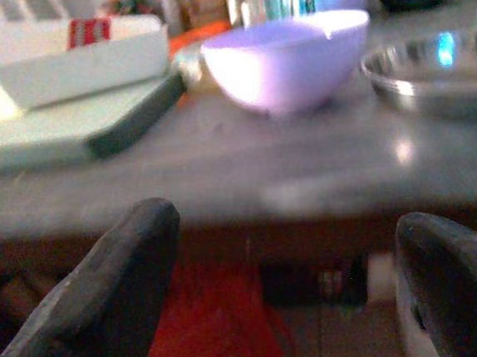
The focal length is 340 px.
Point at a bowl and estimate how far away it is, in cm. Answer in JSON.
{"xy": [281, 66], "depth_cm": 22.3}
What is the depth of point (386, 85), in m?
0.232
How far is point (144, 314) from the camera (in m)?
0.074
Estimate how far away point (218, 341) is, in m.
0.476
